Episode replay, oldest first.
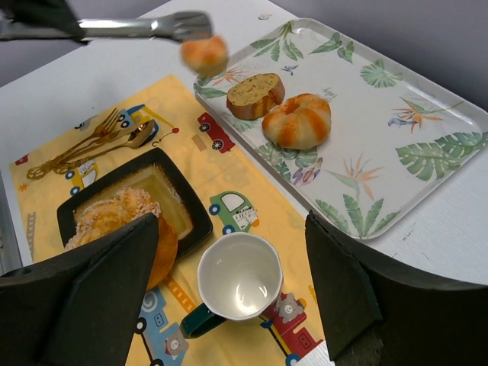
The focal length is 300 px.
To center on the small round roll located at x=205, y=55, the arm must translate left.
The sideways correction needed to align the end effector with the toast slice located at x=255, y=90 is 2.4 cm right.
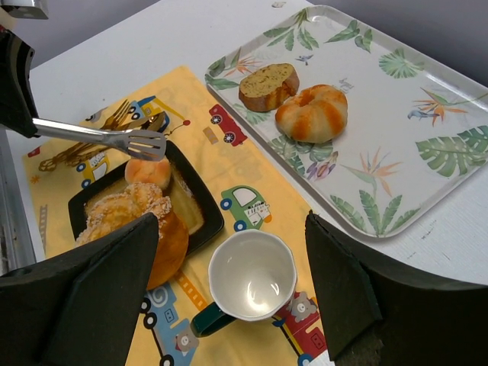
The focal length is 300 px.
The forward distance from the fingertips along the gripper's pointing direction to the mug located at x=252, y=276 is 6.2 cm.
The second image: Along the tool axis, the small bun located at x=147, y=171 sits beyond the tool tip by 20.3 cm.
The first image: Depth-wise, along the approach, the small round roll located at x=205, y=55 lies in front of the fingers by 31.4 cm.
